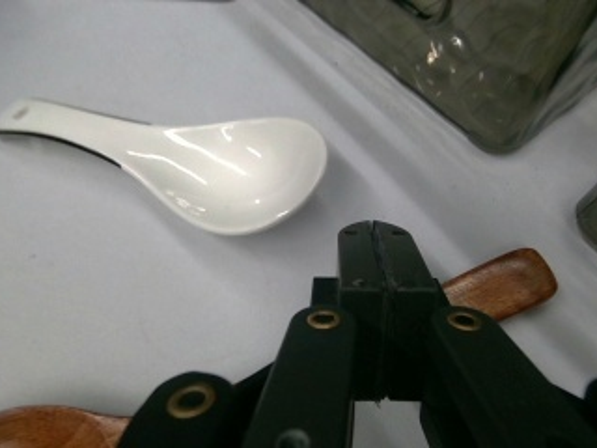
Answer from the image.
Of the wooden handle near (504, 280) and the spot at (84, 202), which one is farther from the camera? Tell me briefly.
The spot at (84, 202), by depth.
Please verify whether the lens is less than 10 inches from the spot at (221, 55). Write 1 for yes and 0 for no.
1
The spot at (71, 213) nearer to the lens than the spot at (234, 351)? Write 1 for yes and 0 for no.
0
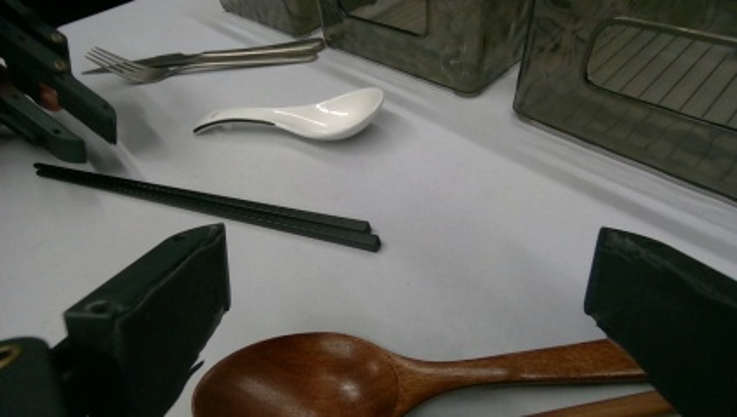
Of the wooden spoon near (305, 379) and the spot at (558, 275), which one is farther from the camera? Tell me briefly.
The spot at (558, 275), by depth.
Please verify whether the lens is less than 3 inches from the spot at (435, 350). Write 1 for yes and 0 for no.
0
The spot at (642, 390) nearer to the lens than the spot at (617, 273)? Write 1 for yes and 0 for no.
0
